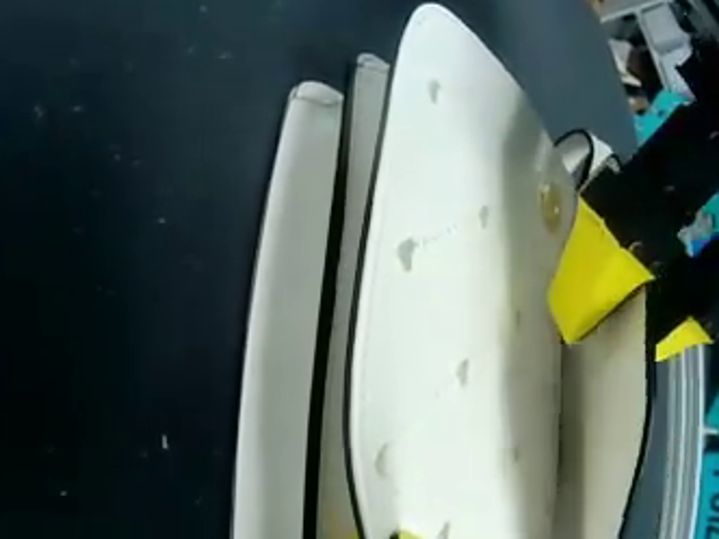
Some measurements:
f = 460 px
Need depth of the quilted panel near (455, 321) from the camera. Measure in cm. The quilted panel near (455, 321) sits about 12.4cm away.
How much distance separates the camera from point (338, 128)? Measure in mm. Depth: 161mm.
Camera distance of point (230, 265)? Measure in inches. That's 5.0in.
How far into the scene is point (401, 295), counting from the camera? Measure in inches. Its depth is about 4.3in.
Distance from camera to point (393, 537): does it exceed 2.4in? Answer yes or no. yes
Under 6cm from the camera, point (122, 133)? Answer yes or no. no
